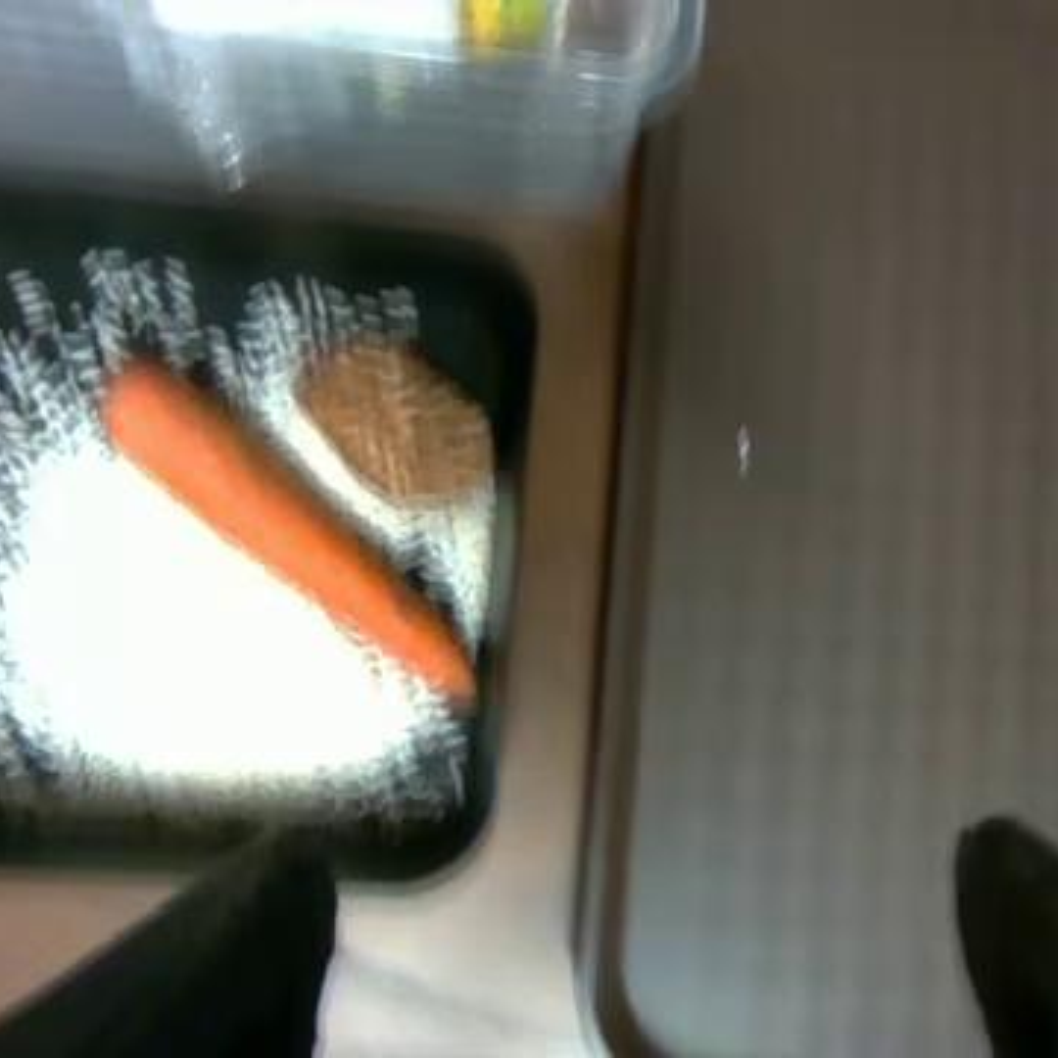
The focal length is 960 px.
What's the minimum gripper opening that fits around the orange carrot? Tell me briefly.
Roughly 2.4 cm.
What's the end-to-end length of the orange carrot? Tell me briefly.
13.5 cm end to end.
